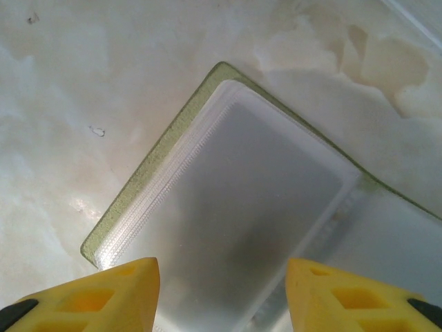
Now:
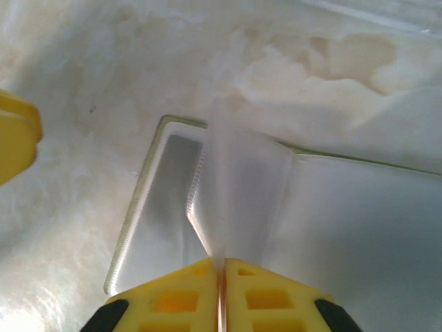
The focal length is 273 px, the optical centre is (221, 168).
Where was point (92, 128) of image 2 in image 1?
[31, 50]
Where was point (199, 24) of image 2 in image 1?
out of view
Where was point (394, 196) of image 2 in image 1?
[383, 217]
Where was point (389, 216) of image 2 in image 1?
[375, 235]
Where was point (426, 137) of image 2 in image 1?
[424, 168]
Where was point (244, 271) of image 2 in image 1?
on the gripper
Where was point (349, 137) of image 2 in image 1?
[360, 151]
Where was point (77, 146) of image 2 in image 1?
[1, 70]
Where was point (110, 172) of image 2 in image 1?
[59, 122]
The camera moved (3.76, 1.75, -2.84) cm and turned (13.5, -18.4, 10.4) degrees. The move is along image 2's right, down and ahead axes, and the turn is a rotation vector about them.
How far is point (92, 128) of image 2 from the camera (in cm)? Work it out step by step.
Same point in image 1: (31, 50)
Lens distortion: small
With the camera's turn undone = (31, 50) rotated by (-13.5, 18.4, -10.4) degrees = (138, 153)
Shift in x = 138 - 92 = 46 px
Pixels from centre = 138 - 221 = -83 px
Depth = (focal length · move right - pixels from centre · move ahead) / shift = (273 · 3.76 - (-83) · (-2.84)) / 46 = (1026.48 - 235.72) / 46 = 790.76 / 46 = 17.2 cm
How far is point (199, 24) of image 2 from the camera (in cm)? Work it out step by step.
Same point in image 1: out of view, so can't triangulate
Depth by eye ≈ 16.0 cm
